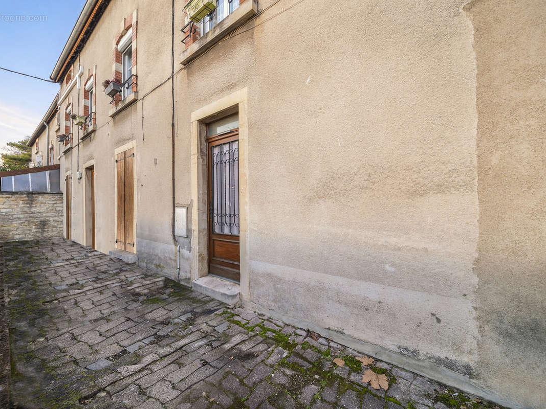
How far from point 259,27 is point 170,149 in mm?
2405

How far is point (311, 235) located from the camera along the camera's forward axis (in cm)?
249

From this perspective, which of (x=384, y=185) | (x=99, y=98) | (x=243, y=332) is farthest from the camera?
(x=99, y=98)

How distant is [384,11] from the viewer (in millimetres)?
2066

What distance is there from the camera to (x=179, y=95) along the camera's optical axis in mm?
4098

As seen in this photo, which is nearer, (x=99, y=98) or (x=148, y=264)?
(x=148, y=264)

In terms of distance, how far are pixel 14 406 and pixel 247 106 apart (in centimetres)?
331

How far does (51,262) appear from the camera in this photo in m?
5.50

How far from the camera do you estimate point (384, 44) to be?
6.77 feet

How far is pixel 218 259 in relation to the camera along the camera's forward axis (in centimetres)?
377

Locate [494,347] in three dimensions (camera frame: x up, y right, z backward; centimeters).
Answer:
(-96, 148, -169)

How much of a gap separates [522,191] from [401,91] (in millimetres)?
1067

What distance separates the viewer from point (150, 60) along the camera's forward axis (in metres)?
4.80

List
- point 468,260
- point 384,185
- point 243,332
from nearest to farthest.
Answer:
point 468,260, point 384,185, point 243,332

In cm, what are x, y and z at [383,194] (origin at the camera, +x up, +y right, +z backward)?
(9, 92, -207)

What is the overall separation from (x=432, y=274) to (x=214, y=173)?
3088 millimetres

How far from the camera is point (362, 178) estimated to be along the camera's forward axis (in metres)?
2.18

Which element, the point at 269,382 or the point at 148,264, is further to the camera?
the point at 148,264

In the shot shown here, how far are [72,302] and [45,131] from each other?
17.9 metres

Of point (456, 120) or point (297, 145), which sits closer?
point (456, 120)

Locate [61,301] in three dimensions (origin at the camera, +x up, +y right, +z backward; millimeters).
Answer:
(-1370, -2987, -3315)

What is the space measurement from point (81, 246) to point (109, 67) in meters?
5.68

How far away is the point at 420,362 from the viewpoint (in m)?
1.93
